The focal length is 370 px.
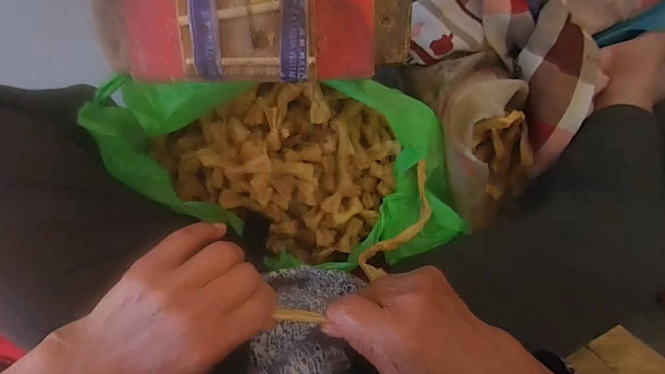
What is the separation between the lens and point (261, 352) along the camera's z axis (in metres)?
0.290

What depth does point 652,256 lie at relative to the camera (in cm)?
42.9

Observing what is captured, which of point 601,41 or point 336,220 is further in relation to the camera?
point 601,41

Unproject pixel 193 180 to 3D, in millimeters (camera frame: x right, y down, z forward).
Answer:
(-169, -8, 456)

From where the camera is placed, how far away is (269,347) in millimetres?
292

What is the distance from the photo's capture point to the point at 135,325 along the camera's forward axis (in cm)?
22.5

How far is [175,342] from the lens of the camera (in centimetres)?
22.2

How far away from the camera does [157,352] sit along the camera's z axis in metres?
0.223

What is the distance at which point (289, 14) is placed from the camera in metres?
0.234

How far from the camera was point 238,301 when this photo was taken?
0.239 metres

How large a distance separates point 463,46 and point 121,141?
46.6 cm

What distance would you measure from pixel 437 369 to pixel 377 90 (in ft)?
0.974

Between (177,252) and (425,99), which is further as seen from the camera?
(425,99)

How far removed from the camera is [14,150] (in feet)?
0.966

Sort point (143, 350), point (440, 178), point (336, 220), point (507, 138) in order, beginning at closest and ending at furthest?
1. point (143, 350)
2. point (336, 220)
3. point (440, 178)
4. point (507, 138)

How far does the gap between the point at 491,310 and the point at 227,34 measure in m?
0.615

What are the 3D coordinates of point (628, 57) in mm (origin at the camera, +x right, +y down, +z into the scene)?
(504, -220, 636)

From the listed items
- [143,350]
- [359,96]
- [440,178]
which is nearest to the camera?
[143,350]

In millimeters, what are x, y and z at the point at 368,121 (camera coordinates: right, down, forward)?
(50, -89, 512)

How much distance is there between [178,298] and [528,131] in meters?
0.588

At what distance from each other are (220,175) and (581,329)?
529 mm

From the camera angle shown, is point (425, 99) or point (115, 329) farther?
point (425, 99)

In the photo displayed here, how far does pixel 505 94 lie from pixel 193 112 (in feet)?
1.296
